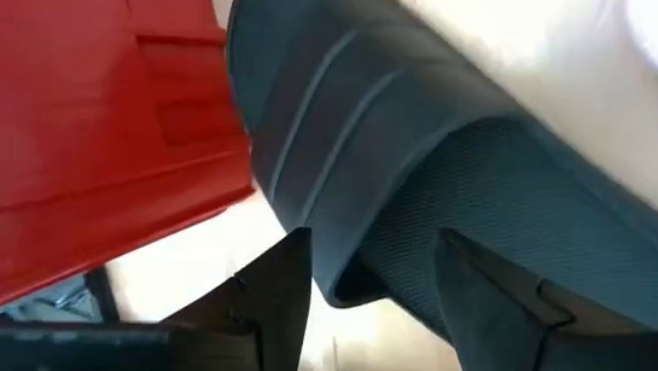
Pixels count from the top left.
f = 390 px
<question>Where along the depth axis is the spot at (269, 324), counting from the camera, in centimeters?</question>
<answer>6.2 centimeters</answer>
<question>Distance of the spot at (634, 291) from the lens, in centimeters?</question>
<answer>14.7 centimeters</answer>
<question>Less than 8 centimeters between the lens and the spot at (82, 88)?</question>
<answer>no</answer>
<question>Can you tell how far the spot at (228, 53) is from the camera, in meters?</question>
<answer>0.198 meters</answer>
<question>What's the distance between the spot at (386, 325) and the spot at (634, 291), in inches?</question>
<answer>4.7 inches</answer>
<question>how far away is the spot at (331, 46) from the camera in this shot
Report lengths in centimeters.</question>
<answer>13.2 centimeters</answer>
